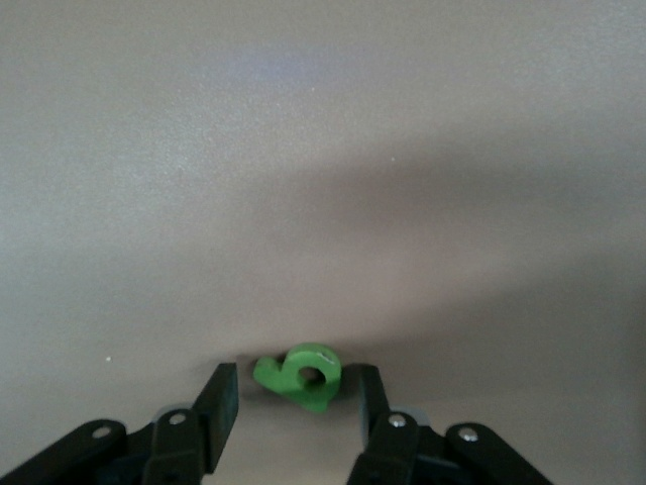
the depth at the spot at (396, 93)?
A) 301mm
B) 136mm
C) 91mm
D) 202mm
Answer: B
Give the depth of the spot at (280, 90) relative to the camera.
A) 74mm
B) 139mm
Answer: B
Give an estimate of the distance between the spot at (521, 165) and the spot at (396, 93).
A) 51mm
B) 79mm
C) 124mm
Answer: A
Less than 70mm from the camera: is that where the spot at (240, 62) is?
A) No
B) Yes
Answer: A
